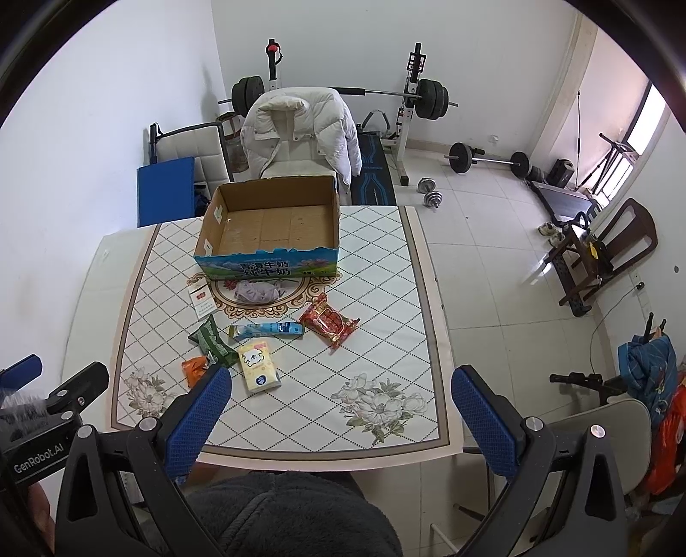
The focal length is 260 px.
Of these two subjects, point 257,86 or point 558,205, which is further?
point 558,205

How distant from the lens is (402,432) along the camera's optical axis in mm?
478

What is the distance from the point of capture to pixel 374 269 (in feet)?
2.172

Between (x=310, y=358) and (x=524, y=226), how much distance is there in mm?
2133

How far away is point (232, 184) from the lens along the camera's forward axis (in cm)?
64.9

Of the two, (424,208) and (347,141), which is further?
(424,208)

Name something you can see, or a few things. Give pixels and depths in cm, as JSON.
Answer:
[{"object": "yellow tissue pack", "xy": [258, 365], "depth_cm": 49.2}, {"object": "empty cardboard box", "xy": [275, 223], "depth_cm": 71.3}, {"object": "red packet", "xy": [329, 321], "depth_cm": 56.2}]

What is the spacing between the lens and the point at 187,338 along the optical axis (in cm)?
55.5

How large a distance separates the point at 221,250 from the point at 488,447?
0.725 m

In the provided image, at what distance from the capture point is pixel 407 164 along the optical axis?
80.25 inches

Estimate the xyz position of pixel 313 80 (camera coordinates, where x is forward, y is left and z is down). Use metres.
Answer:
(1.563, 0.211, -1.631)

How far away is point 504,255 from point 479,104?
1415 millimetres

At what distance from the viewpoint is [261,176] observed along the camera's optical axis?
1287 mm

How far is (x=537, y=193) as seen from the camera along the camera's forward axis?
2011mm

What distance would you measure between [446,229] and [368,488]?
5.368ft

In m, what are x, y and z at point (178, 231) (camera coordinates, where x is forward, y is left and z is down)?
(0.715, 0.519, -0.191)

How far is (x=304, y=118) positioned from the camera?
111.4 cm

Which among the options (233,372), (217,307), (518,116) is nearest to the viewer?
(233,372)
